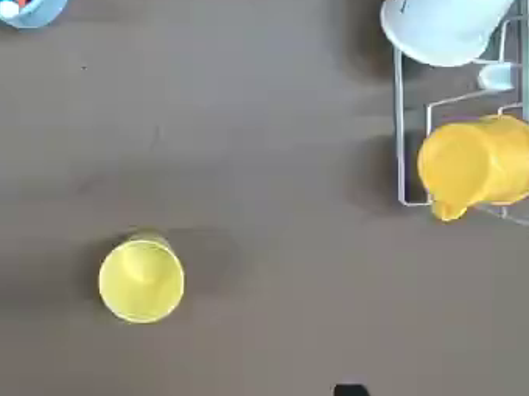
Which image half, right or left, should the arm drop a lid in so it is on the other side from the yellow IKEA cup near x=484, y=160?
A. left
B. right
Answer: A
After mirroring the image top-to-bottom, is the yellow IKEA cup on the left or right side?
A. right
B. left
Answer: A
